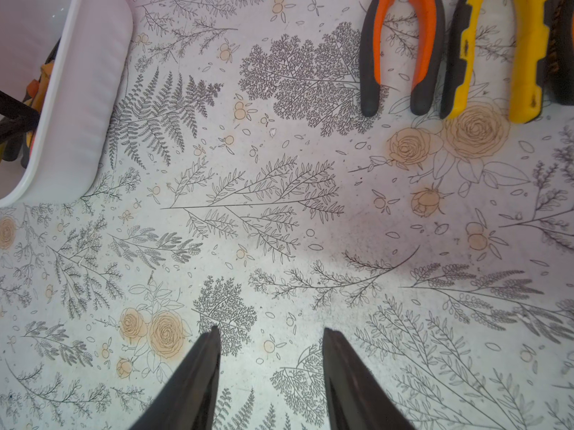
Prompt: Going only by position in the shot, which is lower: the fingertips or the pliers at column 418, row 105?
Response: In the shot, the fingertips appear lower than the pliers at column 418, row 105.

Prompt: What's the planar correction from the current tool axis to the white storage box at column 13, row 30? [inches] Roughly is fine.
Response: Move 12 inches left and 5 inches up.

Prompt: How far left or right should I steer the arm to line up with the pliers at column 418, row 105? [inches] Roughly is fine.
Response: Best guess: 4 inches right.

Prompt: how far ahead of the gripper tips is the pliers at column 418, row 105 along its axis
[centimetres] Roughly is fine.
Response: 12 centimetres or so.

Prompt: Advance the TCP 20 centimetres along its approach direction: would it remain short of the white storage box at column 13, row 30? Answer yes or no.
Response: Yes.

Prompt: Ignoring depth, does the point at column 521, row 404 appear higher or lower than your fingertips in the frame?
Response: In the frame, the point at column 521, row 404 appears lower than the fingertips.

